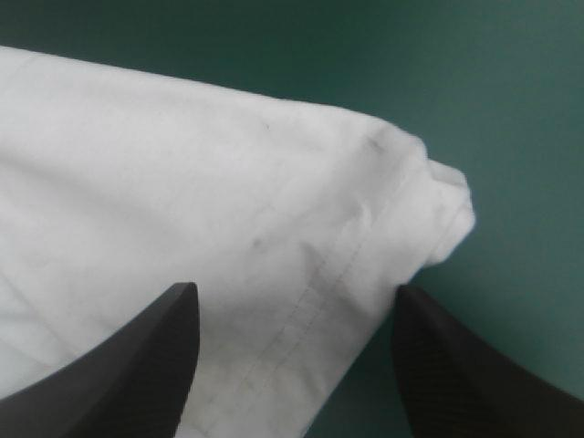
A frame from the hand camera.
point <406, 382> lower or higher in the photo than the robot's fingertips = lower
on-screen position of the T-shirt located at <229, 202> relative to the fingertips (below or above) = above
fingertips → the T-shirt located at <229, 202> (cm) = 4.5
